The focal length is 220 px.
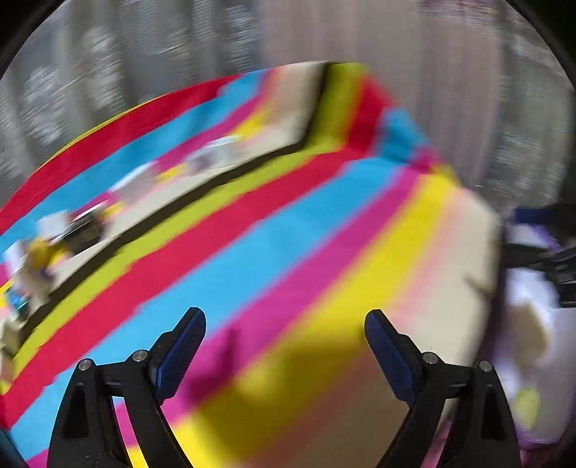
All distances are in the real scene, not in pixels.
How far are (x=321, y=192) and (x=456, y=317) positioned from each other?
0.653 feet

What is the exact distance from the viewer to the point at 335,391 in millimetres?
115

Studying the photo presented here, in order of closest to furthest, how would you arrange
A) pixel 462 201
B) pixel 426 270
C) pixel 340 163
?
pixel 426 270, pixel 462 201, pixel 340 163

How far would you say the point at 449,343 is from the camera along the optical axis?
0.392 ft

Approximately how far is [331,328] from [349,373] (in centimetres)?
3.5

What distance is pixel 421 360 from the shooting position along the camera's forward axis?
0.063 m

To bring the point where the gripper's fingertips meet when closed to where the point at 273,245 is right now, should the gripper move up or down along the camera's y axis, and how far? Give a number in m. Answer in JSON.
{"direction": "up", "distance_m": 0.034}

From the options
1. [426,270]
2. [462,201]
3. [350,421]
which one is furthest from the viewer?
[462,201]

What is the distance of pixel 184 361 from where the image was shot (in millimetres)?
80

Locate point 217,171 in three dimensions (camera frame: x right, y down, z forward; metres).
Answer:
(-0.107, -0.118, 0.331)

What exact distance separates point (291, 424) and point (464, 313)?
15.8 cm

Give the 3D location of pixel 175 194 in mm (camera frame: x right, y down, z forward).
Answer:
(-162, -75, 298)

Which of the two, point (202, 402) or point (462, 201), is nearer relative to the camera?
point (202, 402)

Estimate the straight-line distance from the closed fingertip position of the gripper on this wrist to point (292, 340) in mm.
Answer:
34

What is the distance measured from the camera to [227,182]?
11.83 inches

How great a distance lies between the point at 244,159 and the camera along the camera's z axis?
0.350m

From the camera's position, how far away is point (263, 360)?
13.4 cm

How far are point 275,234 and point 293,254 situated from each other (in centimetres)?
3.3

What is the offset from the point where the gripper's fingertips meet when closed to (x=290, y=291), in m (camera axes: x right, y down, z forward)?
(0.005, 0.001, 0.040)

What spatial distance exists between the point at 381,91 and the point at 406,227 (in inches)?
8.43

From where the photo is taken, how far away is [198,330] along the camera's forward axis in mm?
100

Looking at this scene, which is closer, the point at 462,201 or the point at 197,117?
the point at 462,201

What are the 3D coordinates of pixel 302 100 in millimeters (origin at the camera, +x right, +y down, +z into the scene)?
(35, -265, 344)

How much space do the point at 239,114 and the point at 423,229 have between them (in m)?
0.432

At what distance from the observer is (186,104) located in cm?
37.2

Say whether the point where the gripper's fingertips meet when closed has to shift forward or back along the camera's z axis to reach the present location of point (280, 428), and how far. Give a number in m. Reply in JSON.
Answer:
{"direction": "back", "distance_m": 0.030}

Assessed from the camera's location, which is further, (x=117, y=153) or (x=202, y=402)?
(x=117, y=153)
